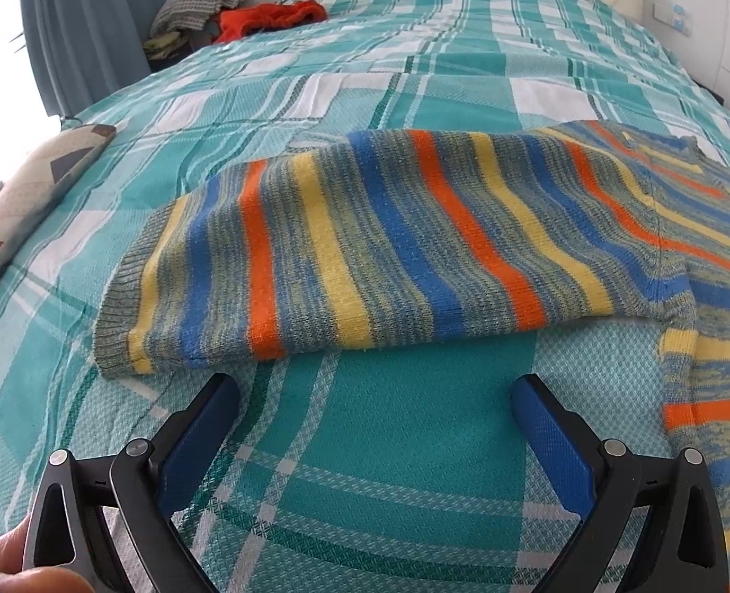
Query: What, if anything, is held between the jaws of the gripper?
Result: Nothing; the jaws are open and empty.
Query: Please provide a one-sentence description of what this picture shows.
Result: A knit garment is laid out on a bed with its sleeve extended in front of an open two-jawed gripper, while other fabric items lie towards the far end of the bed.
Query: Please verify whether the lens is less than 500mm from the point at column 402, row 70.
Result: Yes
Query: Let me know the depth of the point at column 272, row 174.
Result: 133mm
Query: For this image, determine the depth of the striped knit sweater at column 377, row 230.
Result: 120mm
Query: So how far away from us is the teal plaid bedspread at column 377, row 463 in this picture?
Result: 78mm
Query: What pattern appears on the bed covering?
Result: A plaid pattern
